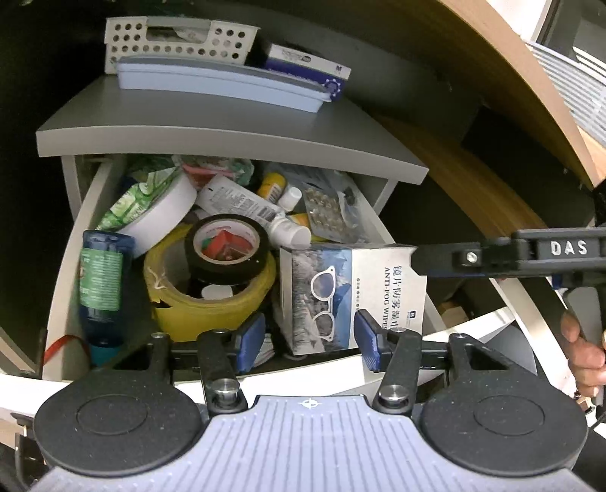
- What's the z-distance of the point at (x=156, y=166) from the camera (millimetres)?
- 276 millimetres
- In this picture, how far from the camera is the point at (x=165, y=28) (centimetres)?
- 24.4 centimetres
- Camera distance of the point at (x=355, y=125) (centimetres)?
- 32.8 centimetres
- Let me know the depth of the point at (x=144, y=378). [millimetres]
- 62 millimetres
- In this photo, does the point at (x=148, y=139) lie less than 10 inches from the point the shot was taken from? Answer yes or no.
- Yes
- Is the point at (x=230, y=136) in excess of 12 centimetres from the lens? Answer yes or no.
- Yes
